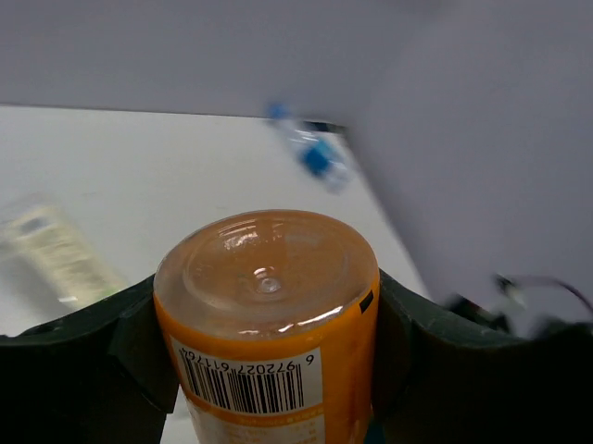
Q: How far does the orange bottle located at (268, 314) lie from the point of view of this shot in millimetres? No need to be exact.
A: Roughly 87 mm.
Q: Compute the depth difference, the surface at (222, 58) minus the surface at (125, 397). Give it in millimetres. No need to be exact.
A: Roughly 538 mm.
Q: Quick one: depth of the surface at (396, 313) in millimetres? No need to be exact.
A: Roughly 91 mm.
Q: Please identify which of the surface at (138, 58) and the surface at (526, 313) is nearest the camera.
A: The surface at (138, 58).
